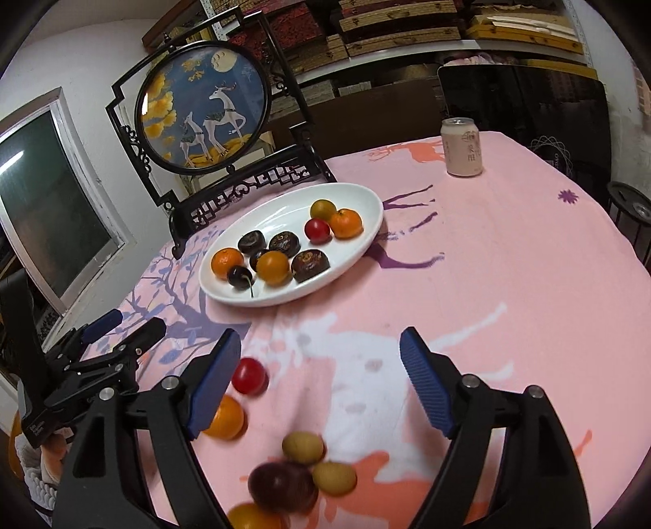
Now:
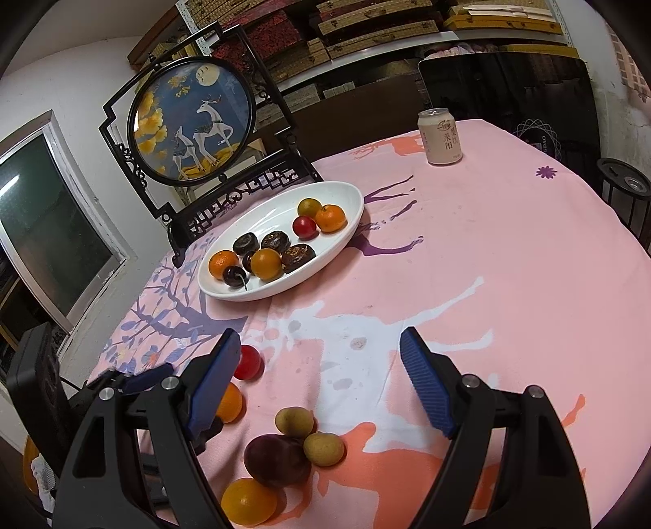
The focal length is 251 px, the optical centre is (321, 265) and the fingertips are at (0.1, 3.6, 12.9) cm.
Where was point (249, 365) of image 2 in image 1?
[252, 379]
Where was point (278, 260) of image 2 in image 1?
[287, 265]
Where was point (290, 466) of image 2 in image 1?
[296, 493]
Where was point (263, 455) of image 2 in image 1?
[270, 484]
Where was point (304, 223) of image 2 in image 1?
[317, 226]
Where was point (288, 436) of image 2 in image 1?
[296, 462]
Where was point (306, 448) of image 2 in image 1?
[314, 475]
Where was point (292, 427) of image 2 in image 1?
[300, 453]
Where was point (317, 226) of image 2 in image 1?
[331, 231]
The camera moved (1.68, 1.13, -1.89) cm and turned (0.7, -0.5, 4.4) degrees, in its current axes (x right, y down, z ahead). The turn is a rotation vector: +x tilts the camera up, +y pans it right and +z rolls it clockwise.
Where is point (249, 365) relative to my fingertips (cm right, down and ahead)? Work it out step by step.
In image 1: (252, 379)
Lens distortion: too large to triangulate
Estimated depth: about 19.7 cm
Right of the camera: about -6.2 cm
Down from the camera: about 8.6 cm
From the fingertips = (right, down, depth) - fingertips = (-6.2, 8.6, 19.7) - (0.1, 3.6, 12.9) = (-6.3, 5.0, 6.8) cm
Would the fingertips close on that exact spot? no
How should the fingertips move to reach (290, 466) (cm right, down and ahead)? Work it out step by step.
In image 1: (296, 493)
Lens distortion: too large to triangulate
Estimated depth: about 11.1 cm
Right of the camera: about -1.9 cm
Down from the camera: about 11.7 cm
From the fingertips = (right, down, depth) - fingertips = (-1.9, 11.7, 11.1) - (0.1, 3.6, 12.9) = (-2.0, 8.1, -1.8) cm
Would the fingertips close on that exact spot? no
